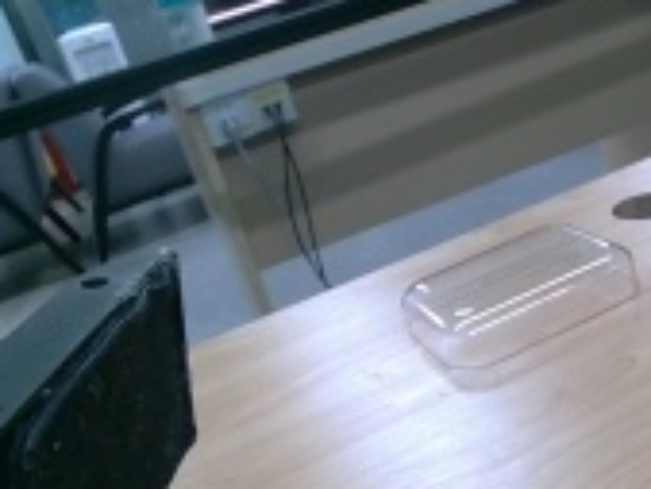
> Guess how far the point at 537,148 is from the lens. Answer in metres. Tell me briefly.
1.48 m, roughly.
> How far away from the viewer does the point at 406,186 sit in metres? Answer in a sentence.
I'd say 1.46 m.
> The point at 348,252 closer than 0.63 m to the lens?
no
> how far away is the point at 537,148 from the point at 598,90
Answer in metres. Tell me briefly.
Approximately 0.15 m.
> The point at 348,252 to the point at 406,186, how far in metres? Answer in a sentence.
It's about 0.15 m.
> How far is the point at 598,90 from where the picture was taken in metres? Answer in a sentence.
Its depth is about 1.47 m.
